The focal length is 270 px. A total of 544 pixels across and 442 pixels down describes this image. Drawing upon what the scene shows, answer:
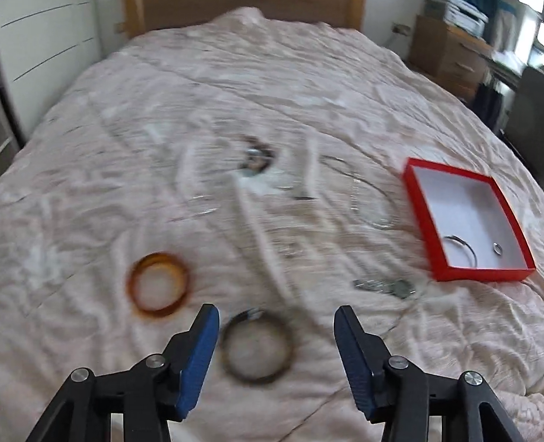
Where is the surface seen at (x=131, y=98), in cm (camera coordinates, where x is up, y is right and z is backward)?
(34.6, -38.6, -60.9)

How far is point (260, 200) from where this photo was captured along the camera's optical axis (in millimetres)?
345

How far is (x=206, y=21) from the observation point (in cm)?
129.8

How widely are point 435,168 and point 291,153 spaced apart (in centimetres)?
25.1

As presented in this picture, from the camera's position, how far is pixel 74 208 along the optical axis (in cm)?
32.4

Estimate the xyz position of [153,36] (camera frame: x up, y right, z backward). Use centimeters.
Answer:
(103.6, -65.1, -110.4)

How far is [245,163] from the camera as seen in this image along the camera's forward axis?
0.398 meters

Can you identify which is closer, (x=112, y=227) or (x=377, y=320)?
(x=377, y=320)

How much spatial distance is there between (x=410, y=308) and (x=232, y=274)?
0.200 metres

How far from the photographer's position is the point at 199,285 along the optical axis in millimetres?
273

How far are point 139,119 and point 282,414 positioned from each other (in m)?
0.602

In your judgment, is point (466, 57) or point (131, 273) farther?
point (466, 57)

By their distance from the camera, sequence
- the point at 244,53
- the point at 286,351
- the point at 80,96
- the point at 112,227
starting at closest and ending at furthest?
1. the point at 286,351
2. the point at 112,227
3. the point at 80,96
4. the point at 244,53

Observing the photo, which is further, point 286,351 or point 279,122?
point 279,122

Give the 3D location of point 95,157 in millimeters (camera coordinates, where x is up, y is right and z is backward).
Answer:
(133, -349, -434)

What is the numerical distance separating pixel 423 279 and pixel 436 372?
11.6cm

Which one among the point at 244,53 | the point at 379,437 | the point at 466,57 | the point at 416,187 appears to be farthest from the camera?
the point at 466,57

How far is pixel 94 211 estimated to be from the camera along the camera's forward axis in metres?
0.318

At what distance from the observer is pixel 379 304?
25.7cm

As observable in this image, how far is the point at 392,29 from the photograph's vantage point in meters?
1.447

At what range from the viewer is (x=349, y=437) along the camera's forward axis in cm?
16.4

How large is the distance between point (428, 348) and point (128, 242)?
0.362 meters

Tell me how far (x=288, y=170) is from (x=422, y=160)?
0.228m
